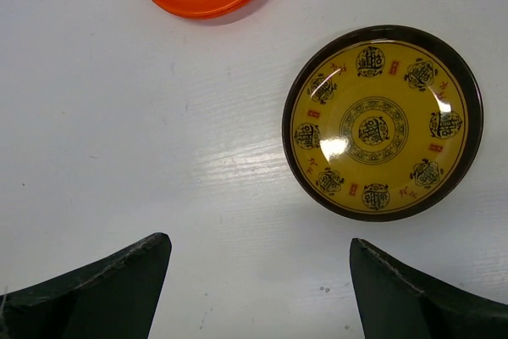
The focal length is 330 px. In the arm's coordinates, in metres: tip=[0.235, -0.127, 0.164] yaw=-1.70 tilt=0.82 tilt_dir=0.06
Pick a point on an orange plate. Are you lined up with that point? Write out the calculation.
Orange plate: at (204, 12)
Where the gripper would land if lowered straight down: (299, 211)
Error right in the image ≈ -0.081 m
Error up in the image ≈ 0.170 m
Image right, in the arm's axes = (cos(yaw), sin(yaw)) = (cos(-1.70), sin(-1.70)) = (-0.129, -0.992)
Image up, in the arm's axes = (-sin(yaw), cos(yaw)) = (0.992, -0.129)
Move = error right × image right + error up × image up = -0.081 × (-0.129, -0.992) + 0.170 × (0.992, -0.129) = (0.179, 0.058) m
Goal = tip + move = (0.235, -0.127) + (0.179, 0.058) = (0.414, -0.069) m
Length of the move = √(0.179² + 0.058²) = 0.188 m
Lined up (within 0.02 m)? 0.188 ≥ 0.02, so no
